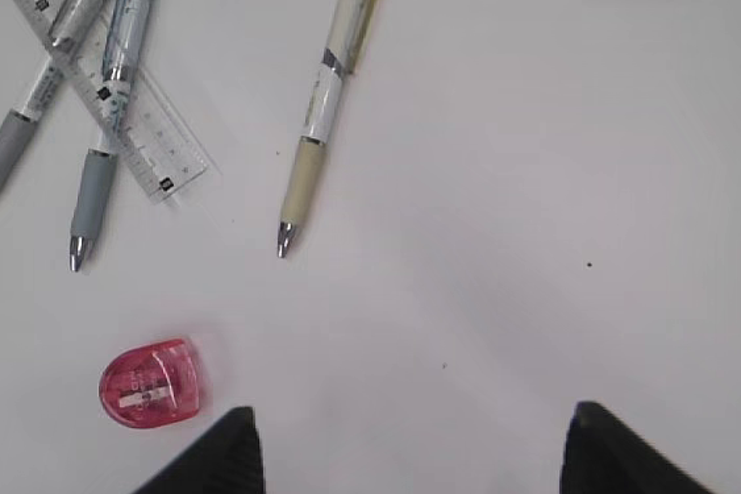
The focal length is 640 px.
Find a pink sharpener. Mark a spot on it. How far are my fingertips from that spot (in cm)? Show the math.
Where the fingertips would meet: pixel (410, 423), depth: about 12.1 cm
Pink sharpener: pixel (150, 384), depth: about 28.8 cm
Forward = object depth - fingertip depth = 28.8 - 12.1 = 16.7 cm
Right of the fingertips: about -11.7 cm
Down from the fingertips: about 1.7 cm
Total distance = sqrt(forward^2 + right^2 + down^2) = sqrt(16.7^2 + (-11.7)^2 + 1.7^2) = 20.5 cm
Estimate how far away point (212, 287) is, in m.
0.301
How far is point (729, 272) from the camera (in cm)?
29.0
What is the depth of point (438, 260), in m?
0.296
